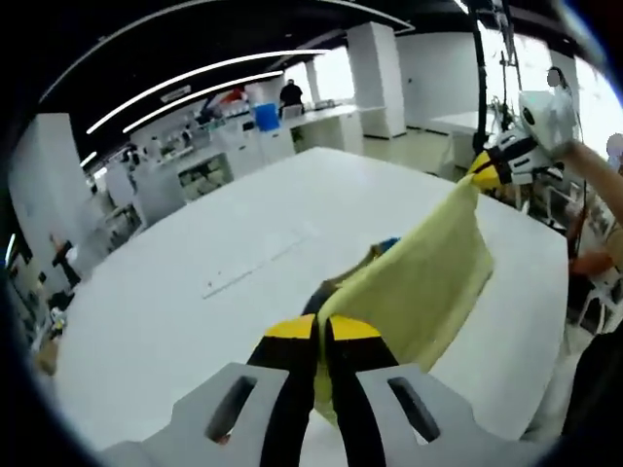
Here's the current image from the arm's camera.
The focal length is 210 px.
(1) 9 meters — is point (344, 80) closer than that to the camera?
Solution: yes
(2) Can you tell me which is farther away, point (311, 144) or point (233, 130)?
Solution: point (311, 144)
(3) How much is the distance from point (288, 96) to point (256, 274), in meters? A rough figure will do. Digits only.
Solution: 4.4
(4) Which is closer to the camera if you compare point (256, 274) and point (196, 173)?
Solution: point (256, 274)
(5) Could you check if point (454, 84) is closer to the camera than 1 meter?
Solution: no
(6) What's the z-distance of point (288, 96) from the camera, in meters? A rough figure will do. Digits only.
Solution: 3.7
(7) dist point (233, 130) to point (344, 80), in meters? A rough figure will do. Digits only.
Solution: 4.0
